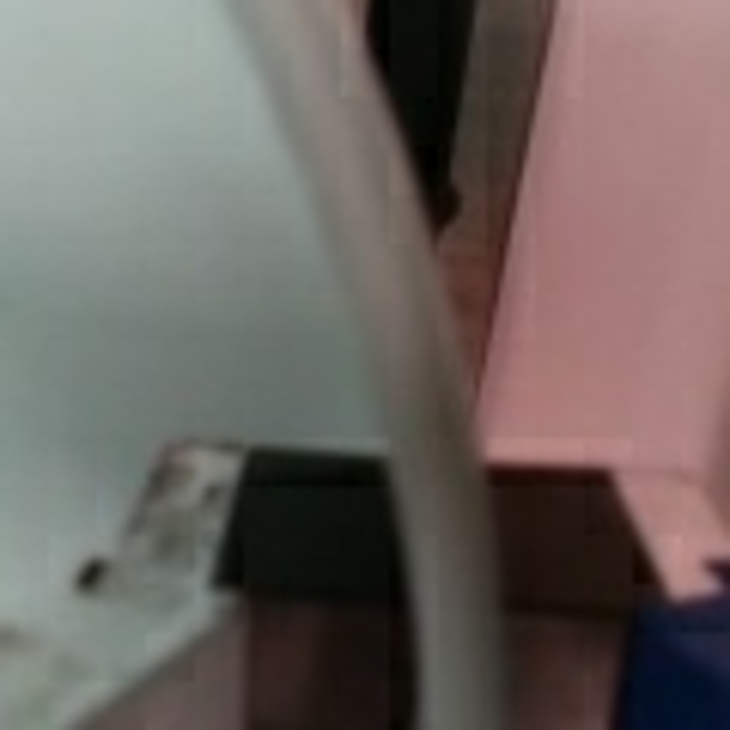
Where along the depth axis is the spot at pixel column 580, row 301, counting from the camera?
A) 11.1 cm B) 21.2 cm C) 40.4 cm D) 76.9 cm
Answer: B)
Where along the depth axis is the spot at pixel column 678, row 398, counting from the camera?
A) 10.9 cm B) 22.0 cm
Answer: B)
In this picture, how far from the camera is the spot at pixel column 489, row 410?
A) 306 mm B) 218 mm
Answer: B)
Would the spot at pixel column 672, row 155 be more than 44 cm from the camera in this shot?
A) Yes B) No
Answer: B)
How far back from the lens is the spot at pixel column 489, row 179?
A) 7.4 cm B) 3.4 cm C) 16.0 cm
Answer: C)
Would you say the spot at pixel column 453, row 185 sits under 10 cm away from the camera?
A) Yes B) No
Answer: B)
